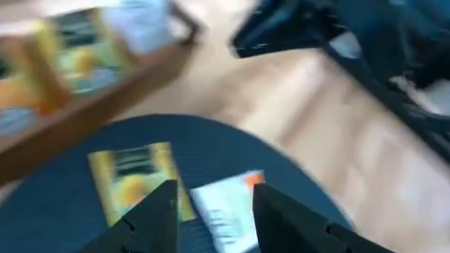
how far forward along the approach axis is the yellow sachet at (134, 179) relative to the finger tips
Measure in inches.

5.6 in

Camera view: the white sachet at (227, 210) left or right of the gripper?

right

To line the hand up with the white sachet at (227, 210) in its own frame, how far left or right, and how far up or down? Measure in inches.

right: 0.9 in, then down: 4.1 in

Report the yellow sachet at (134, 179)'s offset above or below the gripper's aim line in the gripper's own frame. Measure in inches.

down: 2.6 in

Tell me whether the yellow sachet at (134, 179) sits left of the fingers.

yes

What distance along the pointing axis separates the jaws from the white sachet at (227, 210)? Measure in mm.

152 mm

